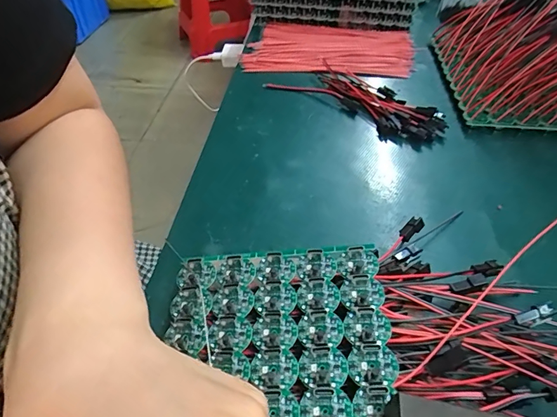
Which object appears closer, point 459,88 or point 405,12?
point 459,88

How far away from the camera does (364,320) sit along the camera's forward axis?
0.671ft

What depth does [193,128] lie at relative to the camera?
5.538 ft

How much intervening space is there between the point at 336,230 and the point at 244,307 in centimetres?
10.3

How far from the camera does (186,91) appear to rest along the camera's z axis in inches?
67.29

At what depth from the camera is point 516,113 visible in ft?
1.25

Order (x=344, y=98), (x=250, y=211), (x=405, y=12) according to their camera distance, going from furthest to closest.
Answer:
(x=405, y=12), (x=344, y=98), (x=250, y=211)

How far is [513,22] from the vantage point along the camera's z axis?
42.4cm

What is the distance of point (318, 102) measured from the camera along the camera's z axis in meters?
0.42

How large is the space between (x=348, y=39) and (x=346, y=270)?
0.38m

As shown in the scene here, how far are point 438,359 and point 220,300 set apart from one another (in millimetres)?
109

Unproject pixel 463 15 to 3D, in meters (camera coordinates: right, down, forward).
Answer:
(0.214, -0.224, 0.495)

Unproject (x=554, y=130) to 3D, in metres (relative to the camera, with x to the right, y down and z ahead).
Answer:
(0.247, -0.070, 0.382)

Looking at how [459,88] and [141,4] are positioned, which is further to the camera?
[141,4]

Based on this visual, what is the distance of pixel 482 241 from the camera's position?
280mm

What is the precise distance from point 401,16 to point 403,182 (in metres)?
0.28

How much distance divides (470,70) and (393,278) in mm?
282

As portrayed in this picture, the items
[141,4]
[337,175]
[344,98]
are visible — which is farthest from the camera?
[141,4]

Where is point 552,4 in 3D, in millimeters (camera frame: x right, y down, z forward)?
(251, -187, 391)

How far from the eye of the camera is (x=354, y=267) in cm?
22.5

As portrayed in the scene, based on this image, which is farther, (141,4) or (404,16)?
(141,4)

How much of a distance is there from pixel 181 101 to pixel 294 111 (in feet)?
4.61

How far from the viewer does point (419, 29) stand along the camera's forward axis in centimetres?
52.3
